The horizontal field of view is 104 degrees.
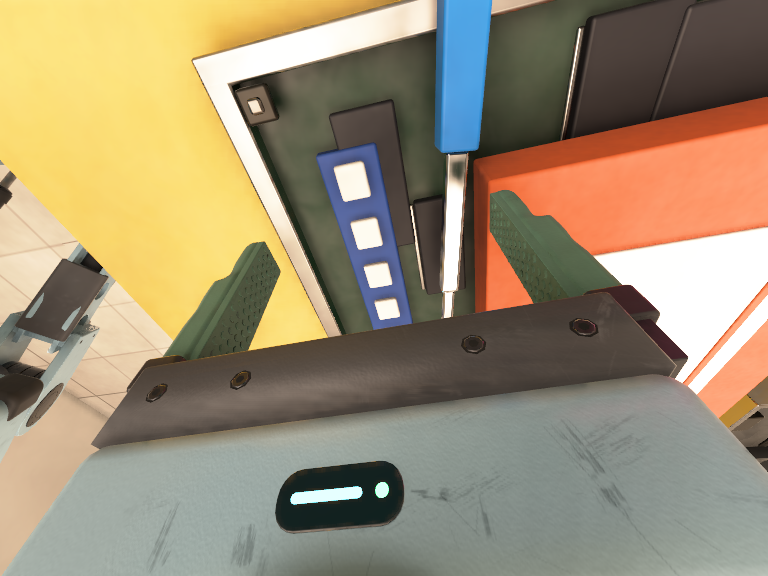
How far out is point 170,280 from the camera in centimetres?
27.8

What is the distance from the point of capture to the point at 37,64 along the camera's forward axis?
176mm

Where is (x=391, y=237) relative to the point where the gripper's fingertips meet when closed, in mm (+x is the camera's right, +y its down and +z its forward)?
(9, -12, 80)

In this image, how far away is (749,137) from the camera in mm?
141

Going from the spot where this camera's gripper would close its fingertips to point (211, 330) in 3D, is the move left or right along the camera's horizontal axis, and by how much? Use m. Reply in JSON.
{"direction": "left", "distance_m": 0.056}

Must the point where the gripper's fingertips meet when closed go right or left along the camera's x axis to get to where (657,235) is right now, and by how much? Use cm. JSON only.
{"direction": "right", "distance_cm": 16.5}

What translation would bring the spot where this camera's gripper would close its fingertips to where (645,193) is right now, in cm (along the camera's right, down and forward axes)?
(14.2, -2.4, 0.8)

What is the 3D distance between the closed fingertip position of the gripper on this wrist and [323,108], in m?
0.09

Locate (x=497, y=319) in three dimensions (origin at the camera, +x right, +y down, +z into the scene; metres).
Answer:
(0.024, 0.007, 0.063)

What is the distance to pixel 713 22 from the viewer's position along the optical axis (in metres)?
0.15

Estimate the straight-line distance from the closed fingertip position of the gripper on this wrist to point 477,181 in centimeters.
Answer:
7.5

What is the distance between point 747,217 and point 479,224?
0.478 feet

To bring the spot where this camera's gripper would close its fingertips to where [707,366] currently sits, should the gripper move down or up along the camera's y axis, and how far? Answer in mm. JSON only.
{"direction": "down", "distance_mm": 95}

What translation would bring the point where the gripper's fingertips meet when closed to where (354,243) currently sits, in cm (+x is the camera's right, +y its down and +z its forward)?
(-1.9, -0.8, 8.3)

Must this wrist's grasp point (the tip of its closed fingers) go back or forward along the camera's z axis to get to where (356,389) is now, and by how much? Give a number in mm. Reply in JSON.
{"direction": "back", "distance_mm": 93}

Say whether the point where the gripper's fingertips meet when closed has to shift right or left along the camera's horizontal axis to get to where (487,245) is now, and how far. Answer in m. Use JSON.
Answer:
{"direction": "right", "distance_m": 0.066}

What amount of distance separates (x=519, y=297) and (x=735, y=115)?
137mm

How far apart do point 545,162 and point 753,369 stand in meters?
0.31

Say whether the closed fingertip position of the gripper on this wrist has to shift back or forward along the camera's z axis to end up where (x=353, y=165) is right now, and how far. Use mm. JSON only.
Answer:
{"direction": "forward", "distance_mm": 40}

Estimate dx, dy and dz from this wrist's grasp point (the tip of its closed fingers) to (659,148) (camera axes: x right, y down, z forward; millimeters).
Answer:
(136, -41, -6)
